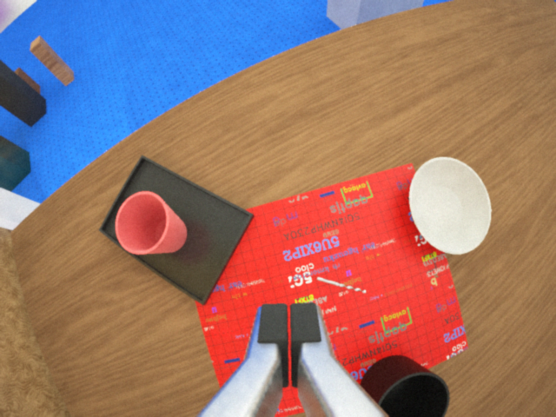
* **estimated 3D distance, the cup at pixel <148, 225> to the tray at pixel <201, 221>:** 7.2 centimeters.
* **estimated depth of the tray at pixel <201, 221>:** 36.5 centimeters.
* **camera range to the bowl at pixel <450, 205>:** 34.9 centimeters.
* **the cup at pixel <148, 225> or the spot at pixel <81, 69> nearer camera:** The cup at pixel <148, 225>.
